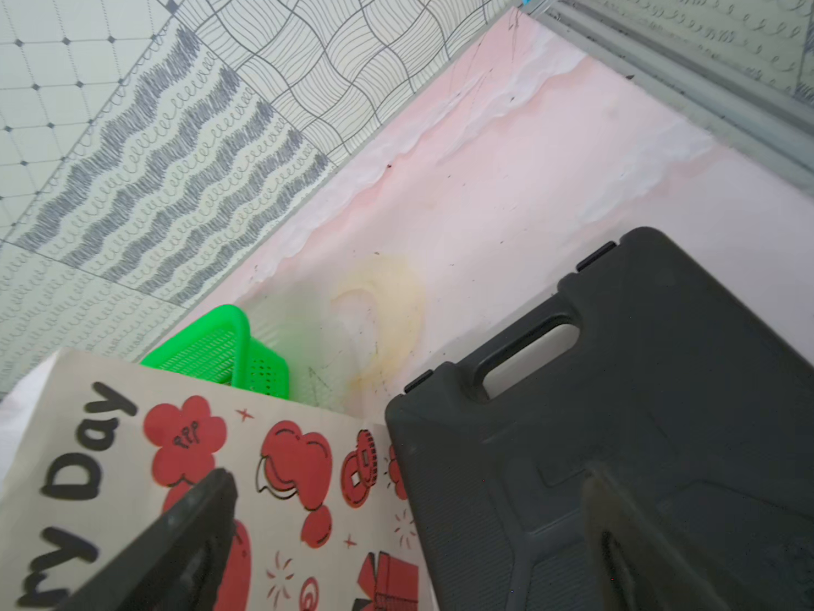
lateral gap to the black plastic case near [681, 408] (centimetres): right by 14
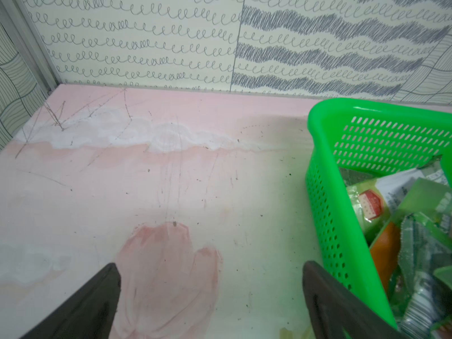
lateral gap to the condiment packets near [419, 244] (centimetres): right by 16
